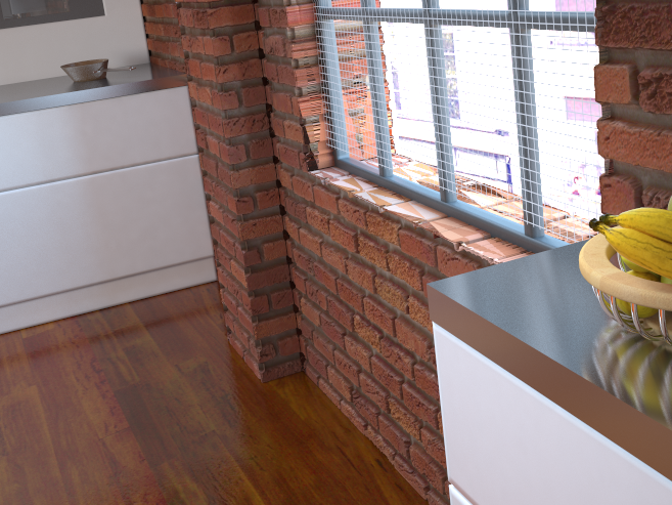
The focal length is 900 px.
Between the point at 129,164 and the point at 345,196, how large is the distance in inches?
59.9

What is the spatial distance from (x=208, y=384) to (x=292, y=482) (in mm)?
663

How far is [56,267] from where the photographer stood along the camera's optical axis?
3486mm

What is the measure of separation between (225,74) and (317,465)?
1.09 metres

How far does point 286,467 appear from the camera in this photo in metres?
2.36

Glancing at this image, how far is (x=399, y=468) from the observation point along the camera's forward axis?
227cm

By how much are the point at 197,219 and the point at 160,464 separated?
1.38 m

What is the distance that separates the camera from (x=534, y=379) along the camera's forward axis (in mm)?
873

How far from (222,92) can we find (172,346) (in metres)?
1.03

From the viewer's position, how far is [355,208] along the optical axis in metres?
2.14

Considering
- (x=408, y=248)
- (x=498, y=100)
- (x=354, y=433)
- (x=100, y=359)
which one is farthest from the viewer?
(x=498, y=100)

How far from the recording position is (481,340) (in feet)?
3.14

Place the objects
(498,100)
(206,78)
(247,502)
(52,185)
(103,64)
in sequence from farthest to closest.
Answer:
1. (498,100)
2. (103,64)
3. (52,185)
4. (206,78)
5. (247,502)

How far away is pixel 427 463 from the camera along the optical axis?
6.87ft

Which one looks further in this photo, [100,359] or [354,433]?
[100,359]

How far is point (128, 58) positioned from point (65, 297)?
1183 millimetres

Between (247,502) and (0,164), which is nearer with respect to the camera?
(247,502)

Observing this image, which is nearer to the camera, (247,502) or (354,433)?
(247,502)

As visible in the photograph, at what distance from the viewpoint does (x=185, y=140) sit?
3550 mm

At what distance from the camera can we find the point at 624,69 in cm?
114

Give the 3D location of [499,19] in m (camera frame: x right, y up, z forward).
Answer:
(0.29, 0.40, 1.53)

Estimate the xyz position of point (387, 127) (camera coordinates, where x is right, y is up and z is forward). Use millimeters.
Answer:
(115, 281, 2010)

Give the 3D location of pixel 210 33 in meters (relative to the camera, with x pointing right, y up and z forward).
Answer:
(-0.36, 0.62, 2.50)
